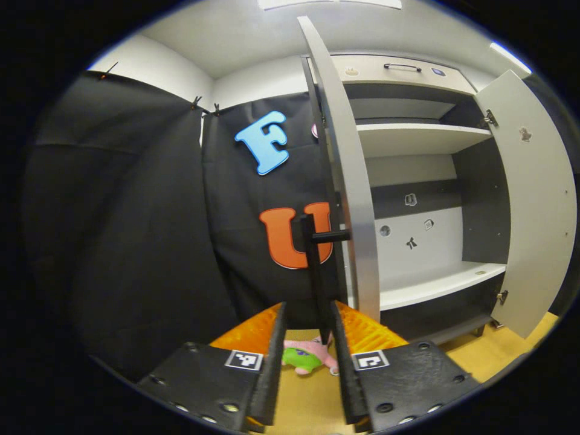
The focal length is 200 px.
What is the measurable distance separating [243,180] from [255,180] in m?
0.06

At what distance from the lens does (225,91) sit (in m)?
1.18

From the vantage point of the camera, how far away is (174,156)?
67.8cm

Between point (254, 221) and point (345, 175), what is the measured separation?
740 millimetres

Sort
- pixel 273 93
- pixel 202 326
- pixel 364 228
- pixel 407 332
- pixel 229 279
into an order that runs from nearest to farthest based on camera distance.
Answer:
pixel 364 228
pixel 407 332
pixel 202 326
pixel 229 279
pixel 273 93

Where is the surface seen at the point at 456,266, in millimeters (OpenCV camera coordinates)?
(560, 194, 457)

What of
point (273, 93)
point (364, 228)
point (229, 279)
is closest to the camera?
point (364, 228)

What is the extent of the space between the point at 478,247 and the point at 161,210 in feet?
3.65

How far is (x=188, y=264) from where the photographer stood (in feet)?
2.27

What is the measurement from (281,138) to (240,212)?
1.361ft

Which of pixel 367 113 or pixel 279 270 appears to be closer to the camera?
pixel 367 113

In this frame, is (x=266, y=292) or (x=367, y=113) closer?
(x=367, y=113)

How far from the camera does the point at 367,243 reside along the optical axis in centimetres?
10.7

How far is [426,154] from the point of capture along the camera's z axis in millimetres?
491

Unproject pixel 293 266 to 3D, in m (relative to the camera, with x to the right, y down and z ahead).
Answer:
(0.011, 0.241, 0.811)

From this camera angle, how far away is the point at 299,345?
1.749 ft

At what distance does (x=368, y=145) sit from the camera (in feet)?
1.35

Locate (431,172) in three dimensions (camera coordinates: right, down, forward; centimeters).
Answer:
(45.9, -17.4, 49.8)

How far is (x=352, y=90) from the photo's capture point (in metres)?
0.35

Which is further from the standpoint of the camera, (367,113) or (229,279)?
(229,279)

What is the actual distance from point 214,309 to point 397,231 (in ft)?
2.73

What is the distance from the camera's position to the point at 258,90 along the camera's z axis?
1.12 m

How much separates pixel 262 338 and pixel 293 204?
0.73 m
